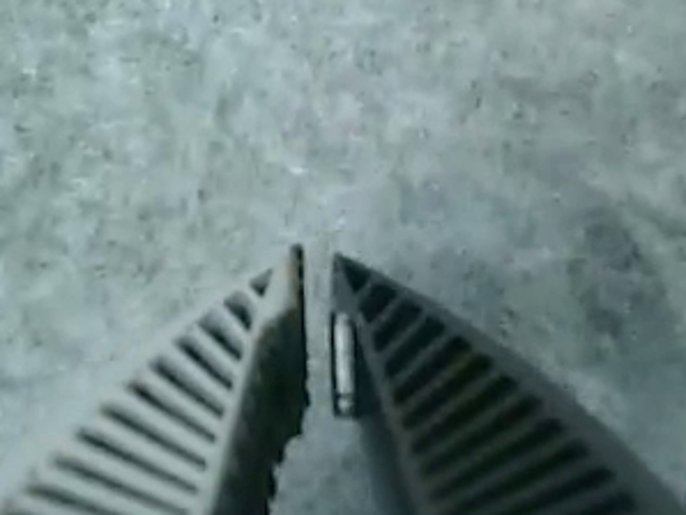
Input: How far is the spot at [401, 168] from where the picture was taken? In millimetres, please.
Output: 191 millimetres, roughly.
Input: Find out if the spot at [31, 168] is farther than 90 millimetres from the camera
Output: yes
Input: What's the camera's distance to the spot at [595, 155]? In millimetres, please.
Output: About 195 millimetres from the camera.
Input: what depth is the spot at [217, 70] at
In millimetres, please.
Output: 194 millimetres, roughly.
